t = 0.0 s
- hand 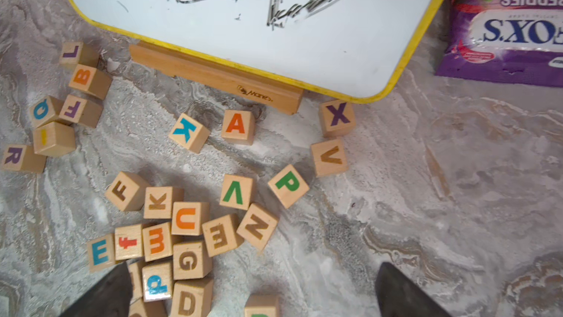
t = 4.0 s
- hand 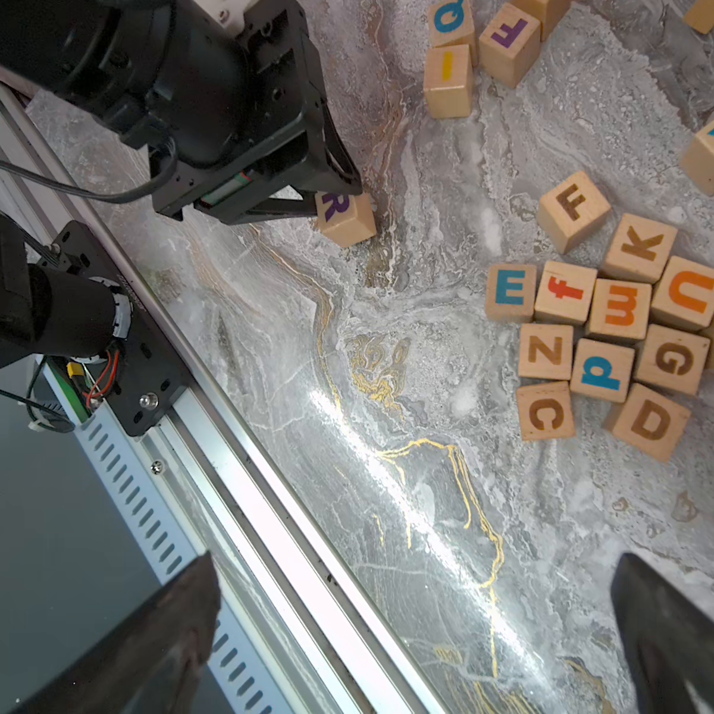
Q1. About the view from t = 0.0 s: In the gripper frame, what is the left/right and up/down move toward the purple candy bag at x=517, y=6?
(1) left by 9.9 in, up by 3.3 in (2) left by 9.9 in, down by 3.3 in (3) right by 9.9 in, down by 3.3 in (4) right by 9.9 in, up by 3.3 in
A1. (4) right by 9.9 in, up by 3.3 in

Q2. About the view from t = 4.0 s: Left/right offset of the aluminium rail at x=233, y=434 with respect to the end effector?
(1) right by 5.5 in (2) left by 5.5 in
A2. (2) left by 5.5 in

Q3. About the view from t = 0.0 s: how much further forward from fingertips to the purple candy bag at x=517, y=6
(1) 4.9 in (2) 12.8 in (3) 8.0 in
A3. (3) 8.0 in

